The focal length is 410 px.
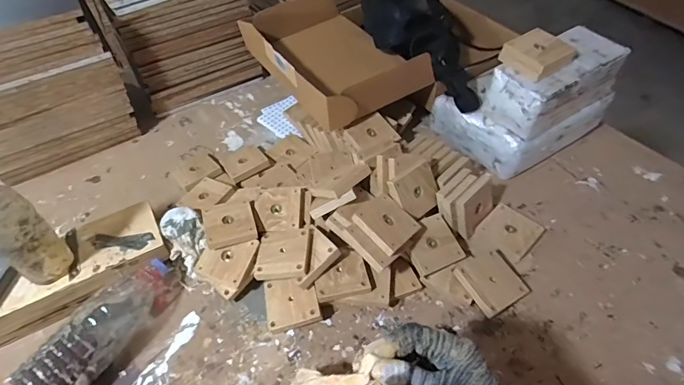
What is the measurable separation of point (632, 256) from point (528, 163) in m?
0.223

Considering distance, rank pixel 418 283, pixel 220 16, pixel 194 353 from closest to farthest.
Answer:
1. pixel 194 353
2. pixel 418 283
3. pixel 220 16

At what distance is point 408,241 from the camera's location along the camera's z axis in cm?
67.3

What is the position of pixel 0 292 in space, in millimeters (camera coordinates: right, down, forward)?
(-508, 149, 580)

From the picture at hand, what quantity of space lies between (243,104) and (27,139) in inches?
17.93

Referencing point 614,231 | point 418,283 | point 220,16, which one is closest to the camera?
point 418,283

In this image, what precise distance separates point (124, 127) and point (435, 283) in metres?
0.711

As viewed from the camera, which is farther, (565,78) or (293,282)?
(565,78)

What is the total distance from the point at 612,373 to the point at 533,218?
0.266 metres

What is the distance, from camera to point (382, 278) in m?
0.663

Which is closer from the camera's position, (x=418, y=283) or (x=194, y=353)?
(x=194, y=353)

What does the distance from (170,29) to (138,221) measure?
43.1cm

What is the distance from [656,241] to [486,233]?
286 mm

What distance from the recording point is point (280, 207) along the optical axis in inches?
28.17

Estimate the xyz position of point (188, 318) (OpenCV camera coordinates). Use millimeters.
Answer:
(-244, 199, 645)

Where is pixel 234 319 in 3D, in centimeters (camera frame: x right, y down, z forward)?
(-17.2, 20.0, 64.9)

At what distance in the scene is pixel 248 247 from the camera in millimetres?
668

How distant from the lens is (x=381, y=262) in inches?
24.63

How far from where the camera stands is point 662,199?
2.675ft

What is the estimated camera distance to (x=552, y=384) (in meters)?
0.591

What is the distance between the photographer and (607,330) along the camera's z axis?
649mm

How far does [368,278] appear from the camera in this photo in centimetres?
65.2

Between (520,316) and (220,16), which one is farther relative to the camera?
(220,16)
